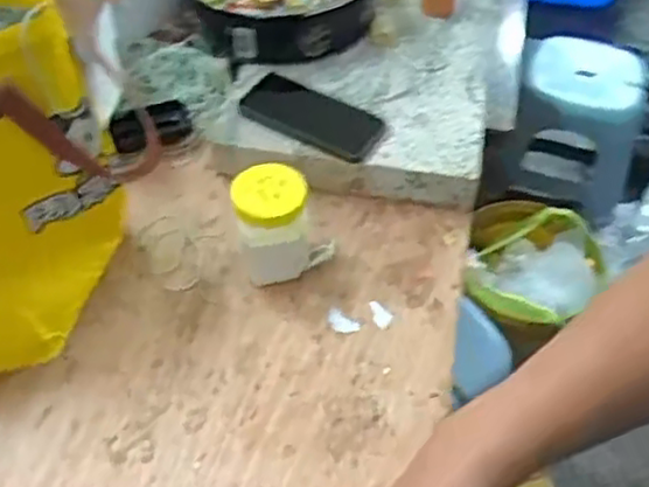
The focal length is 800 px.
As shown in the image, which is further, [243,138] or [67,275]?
[243,138]

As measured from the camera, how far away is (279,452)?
2.349 feet

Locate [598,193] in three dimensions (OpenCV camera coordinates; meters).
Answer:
(0.649, -0.119, 1.874)

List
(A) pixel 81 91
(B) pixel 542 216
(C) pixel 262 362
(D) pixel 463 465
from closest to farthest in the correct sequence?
(D) pixel 463 465 < (A) pixel 81 91 < (C) pixel 262 362 < (B) pixel 542 216

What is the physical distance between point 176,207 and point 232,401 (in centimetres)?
24.7

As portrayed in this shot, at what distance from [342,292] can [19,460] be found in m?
0.34

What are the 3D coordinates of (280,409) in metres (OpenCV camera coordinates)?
(-0.040, 0.152, 0.741)

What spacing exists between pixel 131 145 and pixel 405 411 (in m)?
0.43

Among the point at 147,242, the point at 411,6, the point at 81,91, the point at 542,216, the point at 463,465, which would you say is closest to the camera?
the point at 463,465

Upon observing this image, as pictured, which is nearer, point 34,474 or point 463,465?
point 463,465

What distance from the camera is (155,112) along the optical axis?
0.94 meters

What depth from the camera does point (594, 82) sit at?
68.85 inches

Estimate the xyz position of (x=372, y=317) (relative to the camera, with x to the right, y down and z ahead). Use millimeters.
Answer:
(49, 74, 809)

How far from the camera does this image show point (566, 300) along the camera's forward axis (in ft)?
4.37

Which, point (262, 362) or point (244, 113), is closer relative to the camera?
point (262, 362)

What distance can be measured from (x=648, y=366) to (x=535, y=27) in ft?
4.84

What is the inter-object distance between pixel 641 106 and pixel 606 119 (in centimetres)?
8.1

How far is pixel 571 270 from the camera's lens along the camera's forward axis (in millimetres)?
1377

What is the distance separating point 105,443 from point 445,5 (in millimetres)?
684

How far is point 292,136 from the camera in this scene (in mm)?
894

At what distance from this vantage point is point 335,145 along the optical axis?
2.902 ft

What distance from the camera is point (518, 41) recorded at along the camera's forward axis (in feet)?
5.44

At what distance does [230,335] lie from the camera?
78.2 centimetres
